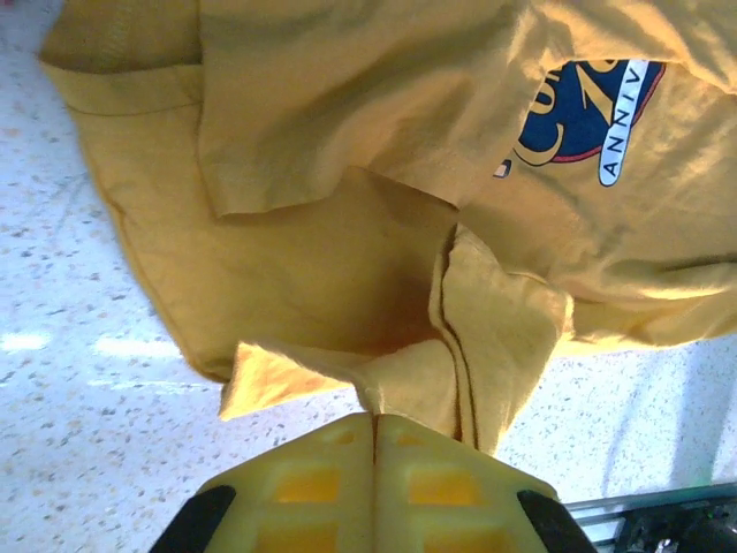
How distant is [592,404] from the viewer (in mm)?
353

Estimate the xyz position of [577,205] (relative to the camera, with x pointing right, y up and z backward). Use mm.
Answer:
(136, 46, -289)

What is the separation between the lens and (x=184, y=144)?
19.1 centimetres

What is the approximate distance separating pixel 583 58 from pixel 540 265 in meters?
0.123

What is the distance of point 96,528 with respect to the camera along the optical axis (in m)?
0.221

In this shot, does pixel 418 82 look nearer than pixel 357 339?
Yes

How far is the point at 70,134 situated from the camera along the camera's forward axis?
176mm

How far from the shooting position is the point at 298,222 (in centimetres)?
21.8

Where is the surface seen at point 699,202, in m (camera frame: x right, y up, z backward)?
(0.251, 0.056, -0.337)

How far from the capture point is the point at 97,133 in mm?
174

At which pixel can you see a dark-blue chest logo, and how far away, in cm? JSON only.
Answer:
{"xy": [593, 110], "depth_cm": 27.3}

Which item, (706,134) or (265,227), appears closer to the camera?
(265,227)

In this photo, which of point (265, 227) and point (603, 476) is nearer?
point (265, 227)

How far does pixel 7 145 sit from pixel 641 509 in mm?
547

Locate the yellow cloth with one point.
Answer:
(403, 386)

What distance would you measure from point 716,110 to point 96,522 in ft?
1.522

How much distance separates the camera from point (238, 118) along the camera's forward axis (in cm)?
19.5

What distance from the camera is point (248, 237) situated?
21.1 centimetres

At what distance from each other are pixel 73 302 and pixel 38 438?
66 millimetres
